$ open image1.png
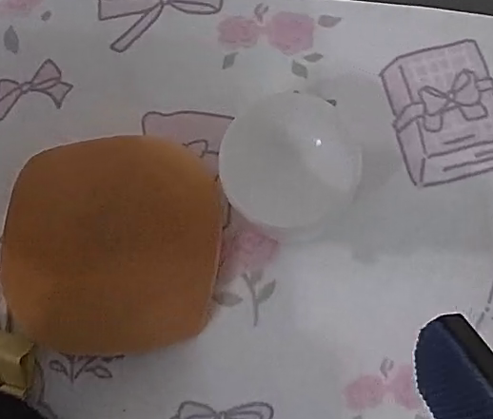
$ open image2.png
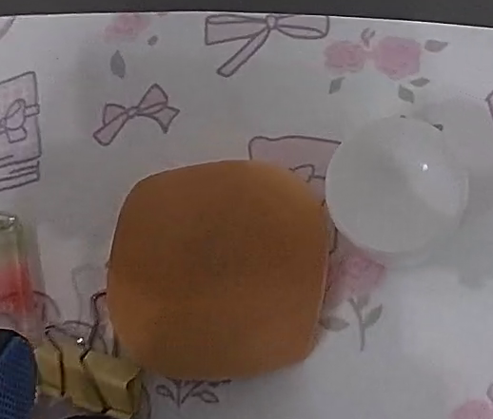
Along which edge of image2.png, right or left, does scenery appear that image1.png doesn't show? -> left
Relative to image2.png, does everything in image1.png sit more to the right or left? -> left
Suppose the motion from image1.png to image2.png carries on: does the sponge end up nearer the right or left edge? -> right
